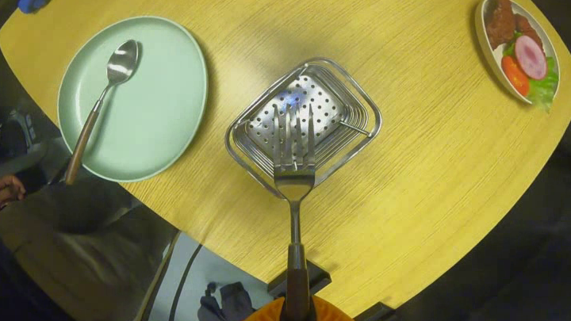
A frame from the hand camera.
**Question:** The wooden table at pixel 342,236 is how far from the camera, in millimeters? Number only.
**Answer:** 291

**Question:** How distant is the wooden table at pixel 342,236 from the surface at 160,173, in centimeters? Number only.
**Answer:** 23.0

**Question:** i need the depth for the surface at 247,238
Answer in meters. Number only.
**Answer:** 0.294

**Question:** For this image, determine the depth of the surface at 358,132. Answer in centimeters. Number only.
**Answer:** 25.3

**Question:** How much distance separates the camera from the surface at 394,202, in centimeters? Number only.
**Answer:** 28.0

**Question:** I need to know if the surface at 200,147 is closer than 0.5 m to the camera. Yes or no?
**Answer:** Yes.

